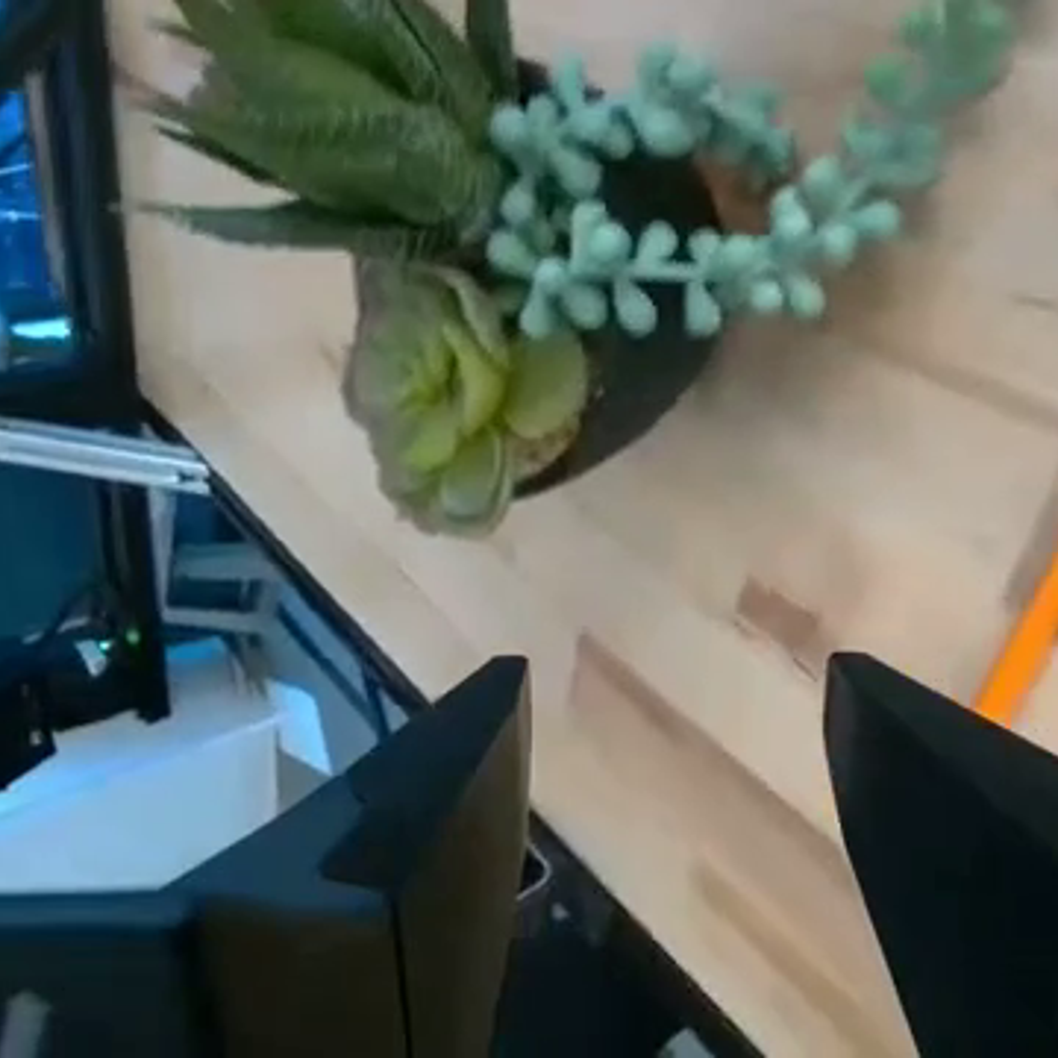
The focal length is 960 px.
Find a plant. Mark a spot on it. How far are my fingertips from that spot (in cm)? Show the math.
Where the fingertips would meet: at (693, 693), depth ≈ 10.9 cm
Plant: at (468, 395), depth ≈ 19.7 cm
Ahead = object depth - fingertip depth = 19.7 - 10.9 = 8.8 cm
Right of the fingertips ≈ -3.8 cm
Down from the fingertips ≈ -4.6 cm
Straight-line distance = √(ahead² + right² + down²) = √(8.8² + (-3.8)² + (-4.6)²) = 10.6 cm
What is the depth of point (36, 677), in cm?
68.3
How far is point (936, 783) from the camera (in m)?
0.079
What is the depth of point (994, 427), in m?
0.195
